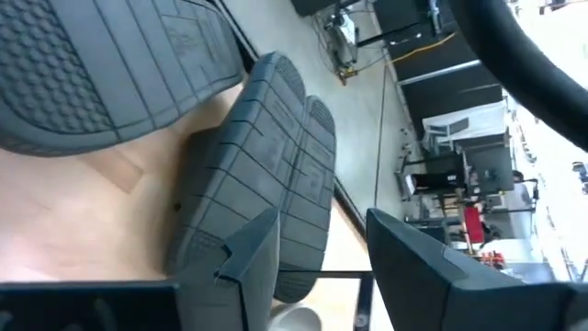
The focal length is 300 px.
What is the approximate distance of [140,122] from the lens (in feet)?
0.524

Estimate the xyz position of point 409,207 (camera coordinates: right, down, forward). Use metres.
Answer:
(1.792, 0.619, 4.721)

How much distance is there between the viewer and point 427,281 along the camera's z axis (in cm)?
6.5

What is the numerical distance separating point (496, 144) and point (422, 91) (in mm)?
1431

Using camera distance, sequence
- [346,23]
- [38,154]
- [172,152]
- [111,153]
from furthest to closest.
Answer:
[346,23] > [172,152] > [111,153] > [38,154]

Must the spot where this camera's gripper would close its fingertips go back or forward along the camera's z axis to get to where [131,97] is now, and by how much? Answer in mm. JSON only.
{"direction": "forward", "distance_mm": 48}

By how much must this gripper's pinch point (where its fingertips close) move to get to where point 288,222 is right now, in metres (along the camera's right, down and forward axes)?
(-0.018, 0.036, 0.189)

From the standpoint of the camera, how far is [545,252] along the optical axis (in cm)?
334.6

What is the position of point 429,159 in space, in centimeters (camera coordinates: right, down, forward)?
(218.9, -14.6, 488.3)

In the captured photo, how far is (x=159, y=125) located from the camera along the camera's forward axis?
0.558 ft

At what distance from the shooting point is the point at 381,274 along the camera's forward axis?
8.9 centimetres

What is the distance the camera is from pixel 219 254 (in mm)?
70

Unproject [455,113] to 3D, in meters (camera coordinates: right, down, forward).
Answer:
(2.679, -0.926, 4.993)

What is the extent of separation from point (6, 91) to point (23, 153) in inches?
1.01

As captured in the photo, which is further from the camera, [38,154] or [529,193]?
[529,193]

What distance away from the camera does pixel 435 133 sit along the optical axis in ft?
16.331

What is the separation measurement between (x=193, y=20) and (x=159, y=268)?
193 millimetres

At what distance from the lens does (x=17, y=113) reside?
118mm

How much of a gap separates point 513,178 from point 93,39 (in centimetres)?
472.7

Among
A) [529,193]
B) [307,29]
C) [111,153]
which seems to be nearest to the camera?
[111,153]

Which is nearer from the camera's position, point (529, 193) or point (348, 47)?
point (348, 47)

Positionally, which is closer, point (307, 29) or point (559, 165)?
point (307, 29)

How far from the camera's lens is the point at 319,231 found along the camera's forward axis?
0.339 meters

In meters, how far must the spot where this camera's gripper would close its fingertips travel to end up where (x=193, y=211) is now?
0.130

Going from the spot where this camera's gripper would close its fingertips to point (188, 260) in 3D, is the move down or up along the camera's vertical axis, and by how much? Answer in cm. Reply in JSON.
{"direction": "down", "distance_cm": 4.5}

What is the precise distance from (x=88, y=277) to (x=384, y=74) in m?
5.364

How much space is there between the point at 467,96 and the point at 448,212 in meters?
1.923
